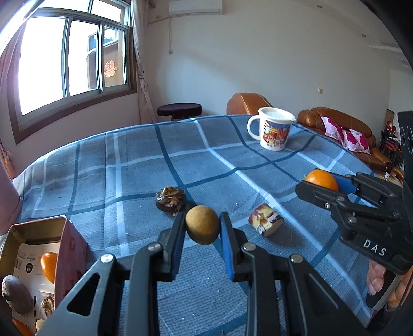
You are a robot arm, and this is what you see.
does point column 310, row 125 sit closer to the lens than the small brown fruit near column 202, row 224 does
Nope.
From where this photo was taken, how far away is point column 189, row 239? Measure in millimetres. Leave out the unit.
172
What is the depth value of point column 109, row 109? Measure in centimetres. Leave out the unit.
141.4
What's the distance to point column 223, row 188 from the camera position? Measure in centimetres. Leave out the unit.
25.1
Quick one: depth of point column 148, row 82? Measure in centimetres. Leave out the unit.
210.0
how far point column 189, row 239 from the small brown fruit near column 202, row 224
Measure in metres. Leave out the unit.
0.081
